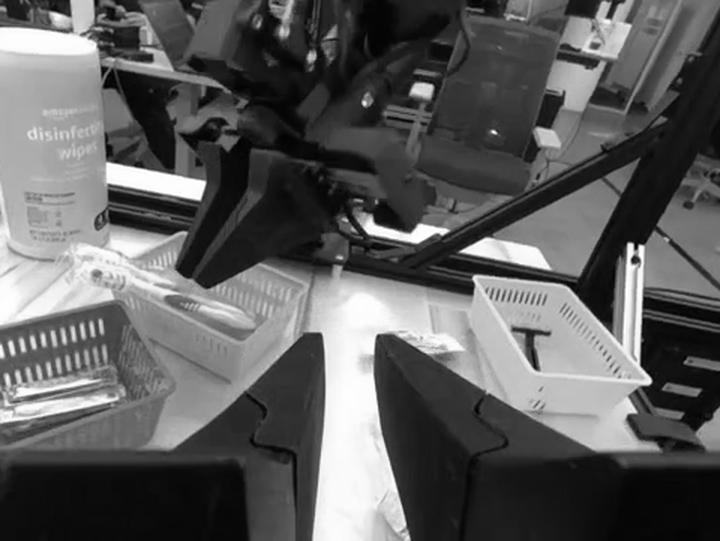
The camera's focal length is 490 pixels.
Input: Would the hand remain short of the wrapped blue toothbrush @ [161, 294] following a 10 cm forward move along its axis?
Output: Yep.
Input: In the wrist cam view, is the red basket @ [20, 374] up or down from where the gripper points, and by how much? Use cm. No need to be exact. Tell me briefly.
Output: 14 cm down in the tool frame.
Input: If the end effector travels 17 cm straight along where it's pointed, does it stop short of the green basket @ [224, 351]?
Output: Yep.
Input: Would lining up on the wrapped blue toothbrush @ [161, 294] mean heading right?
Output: Nope.
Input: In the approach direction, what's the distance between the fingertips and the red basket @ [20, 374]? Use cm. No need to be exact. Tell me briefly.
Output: Roughly 22 cm.
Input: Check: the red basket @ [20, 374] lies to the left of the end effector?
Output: Yep.
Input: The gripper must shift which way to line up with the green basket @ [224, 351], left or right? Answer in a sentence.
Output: The answer is left.
